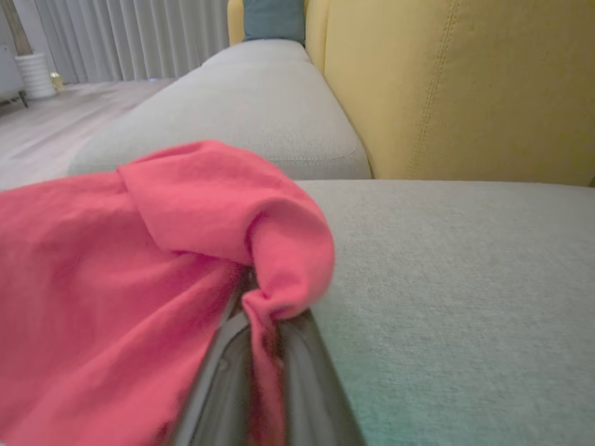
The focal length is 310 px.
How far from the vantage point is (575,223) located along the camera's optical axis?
0.930 ft

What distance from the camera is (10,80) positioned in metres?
2.231

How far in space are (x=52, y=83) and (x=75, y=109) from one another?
0.959m

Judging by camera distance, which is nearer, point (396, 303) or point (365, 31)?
point (396, 303)

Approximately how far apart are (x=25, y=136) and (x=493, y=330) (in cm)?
245.8

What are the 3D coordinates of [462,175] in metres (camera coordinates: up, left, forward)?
(0.068, -0.236, 0.473)

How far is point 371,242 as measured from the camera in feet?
0.784

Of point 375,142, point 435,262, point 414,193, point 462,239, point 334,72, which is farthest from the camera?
point 334,72

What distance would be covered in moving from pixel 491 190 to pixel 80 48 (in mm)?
4199

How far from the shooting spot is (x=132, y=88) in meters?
2.917

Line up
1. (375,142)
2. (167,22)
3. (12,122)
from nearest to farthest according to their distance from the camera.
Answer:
(375,142) → (12,122) → (167,22)

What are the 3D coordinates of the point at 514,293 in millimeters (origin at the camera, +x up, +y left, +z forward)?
(-45, -135, 199)

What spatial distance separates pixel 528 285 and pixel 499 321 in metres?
0.048

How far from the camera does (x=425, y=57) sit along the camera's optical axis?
426 mm

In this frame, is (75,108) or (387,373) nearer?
(387,373)

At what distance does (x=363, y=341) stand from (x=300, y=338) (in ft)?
0.342

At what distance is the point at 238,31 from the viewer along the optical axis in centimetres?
241.7

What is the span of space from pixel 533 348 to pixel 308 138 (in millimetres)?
450

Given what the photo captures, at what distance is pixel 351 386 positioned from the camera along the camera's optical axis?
0.465ft

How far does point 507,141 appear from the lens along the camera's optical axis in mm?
445

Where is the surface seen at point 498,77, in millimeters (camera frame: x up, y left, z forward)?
(177, -243, 404)

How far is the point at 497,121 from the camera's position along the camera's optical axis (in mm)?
431
